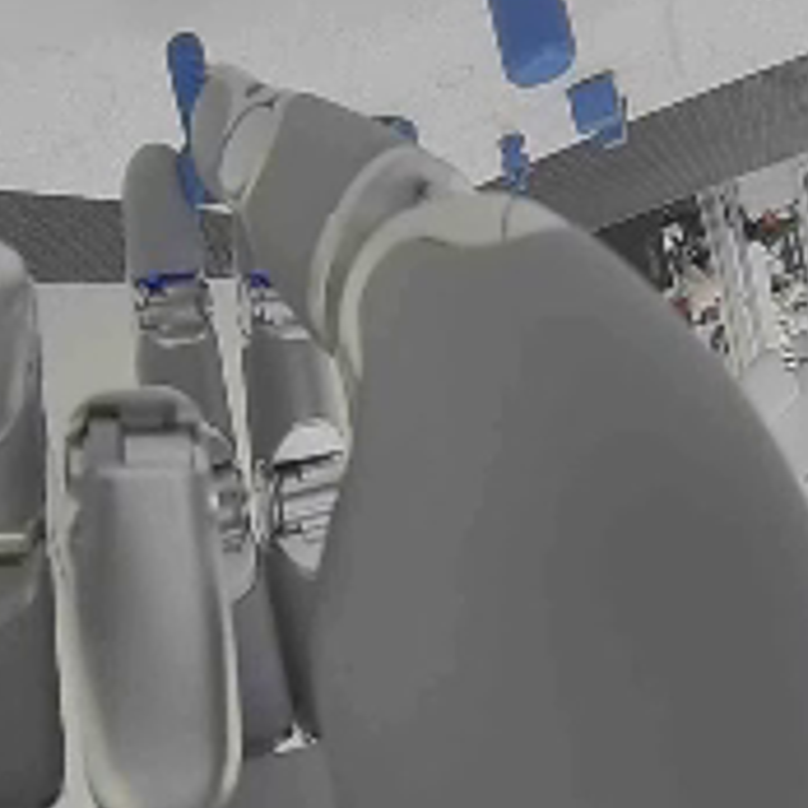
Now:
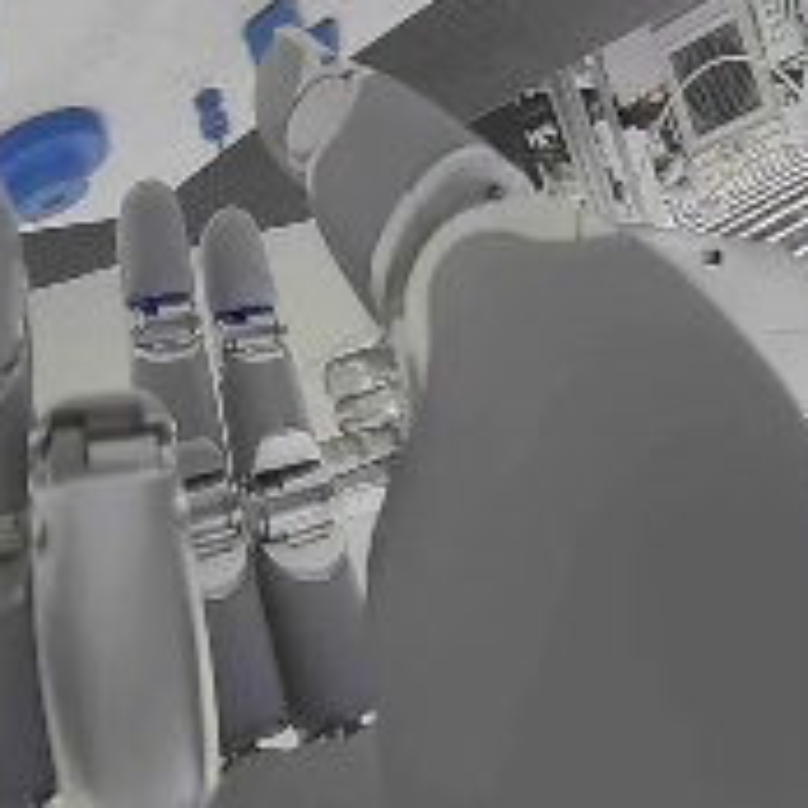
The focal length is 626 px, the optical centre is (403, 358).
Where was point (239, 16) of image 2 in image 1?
[570, 79]
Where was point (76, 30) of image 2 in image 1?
[449, 55]
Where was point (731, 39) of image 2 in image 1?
out of view
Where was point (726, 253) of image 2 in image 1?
out of view
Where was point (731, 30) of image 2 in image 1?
out of view
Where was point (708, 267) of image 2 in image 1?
out of view
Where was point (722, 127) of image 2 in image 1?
out of view
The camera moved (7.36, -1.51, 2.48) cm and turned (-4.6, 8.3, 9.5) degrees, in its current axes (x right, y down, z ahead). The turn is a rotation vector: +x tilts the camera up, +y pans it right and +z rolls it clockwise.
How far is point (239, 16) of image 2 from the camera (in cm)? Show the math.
Same point in image 1: (570, 79)
Lens distortion: too large to triangulate
Estimated depth: about 21.7 cm
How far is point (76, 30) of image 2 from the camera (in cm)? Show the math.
Same point in image 1: (449, 55)
Lens distortion: too large to triangulate
Estimated depth: about 16.9 cm
